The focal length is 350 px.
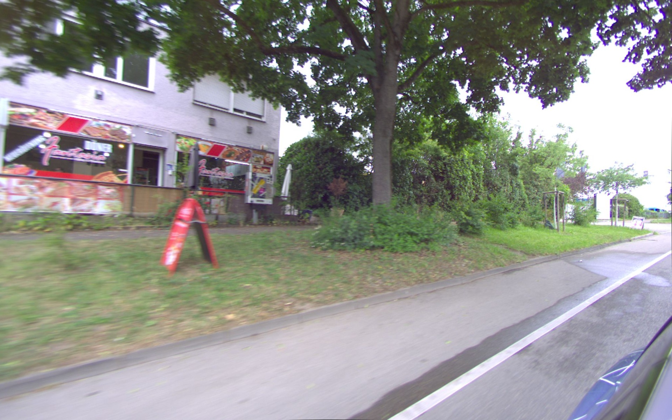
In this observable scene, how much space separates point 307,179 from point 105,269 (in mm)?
10786

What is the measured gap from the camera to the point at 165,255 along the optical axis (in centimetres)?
540

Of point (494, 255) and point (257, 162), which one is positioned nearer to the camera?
point (494, 255)

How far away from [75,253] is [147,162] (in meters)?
16.5

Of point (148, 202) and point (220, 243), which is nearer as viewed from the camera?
point (220, 243)

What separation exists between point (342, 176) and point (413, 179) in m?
3.44

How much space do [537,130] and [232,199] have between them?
24983 mm

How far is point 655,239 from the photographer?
1709 centimetres

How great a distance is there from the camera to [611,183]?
23.3 m

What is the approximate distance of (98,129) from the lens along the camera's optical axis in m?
12.1

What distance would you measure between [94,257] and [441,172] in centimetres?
1775

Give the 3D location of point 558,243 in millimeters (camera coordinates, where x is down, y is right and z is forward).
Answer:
(1243, 7897, 12080)

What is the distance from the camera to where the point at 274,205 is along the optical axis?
1291 cm

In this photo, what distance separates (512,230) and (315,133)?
9.22 meters

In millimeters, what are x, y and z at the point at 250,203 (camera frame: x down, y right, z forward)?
(-92, -2737, 11795)

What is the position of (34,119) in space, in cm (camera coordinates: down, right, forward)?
(-261, -932, 1091)

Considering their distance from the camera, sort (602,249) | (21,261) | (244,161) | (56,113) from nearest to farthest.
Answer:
(21,261) → (56,113) → (602,249) → (244,161)

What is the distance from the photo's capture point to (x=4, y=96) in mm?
10426

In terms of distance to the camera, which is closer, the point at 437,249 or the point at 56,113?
the point at 437,249

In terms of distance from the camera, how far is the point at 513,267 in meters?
8.70

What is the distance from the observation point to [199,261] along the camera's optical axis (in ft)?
18.9

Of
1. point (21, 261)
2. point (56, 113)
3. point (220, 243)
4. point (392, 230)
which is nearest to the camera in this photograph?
point (21, 261)

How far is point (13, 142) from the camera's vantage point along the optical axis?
575 inches
